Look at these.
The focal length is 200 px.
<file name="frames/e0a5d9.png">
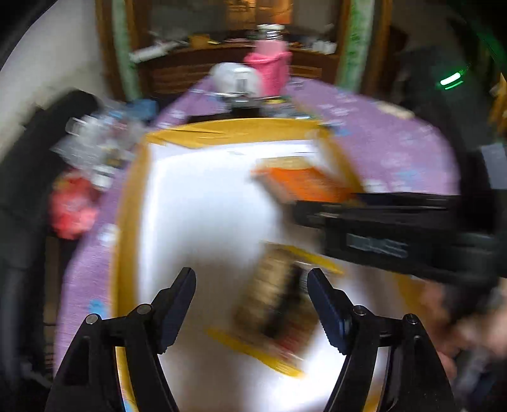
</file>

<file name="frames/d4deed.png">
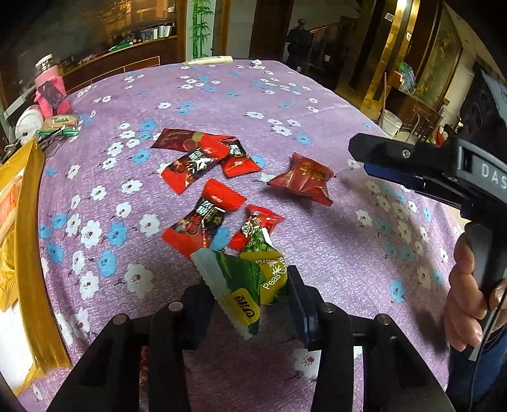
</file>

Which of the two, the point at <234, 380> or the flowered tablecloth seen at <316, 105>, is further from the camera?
the flowered tablecloth seen at <316, 105>
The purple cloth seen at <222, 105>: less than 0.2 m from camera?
no
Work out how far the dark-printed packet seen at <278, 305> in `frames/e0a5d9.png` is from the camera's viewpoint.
0.144 m
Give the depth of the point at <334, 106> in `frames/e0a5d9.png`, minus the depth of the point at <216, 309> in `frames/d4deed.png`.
0.258 m
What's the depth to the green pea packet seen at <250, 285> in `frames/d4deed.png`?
0.090 m
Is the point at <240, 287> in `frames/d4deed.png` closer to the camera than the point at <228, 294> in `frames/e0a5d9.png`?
yes
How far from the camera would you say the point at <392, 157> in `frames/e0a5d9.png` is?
0.281 m
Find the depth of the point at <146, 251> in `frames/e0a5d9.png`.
0.161 m
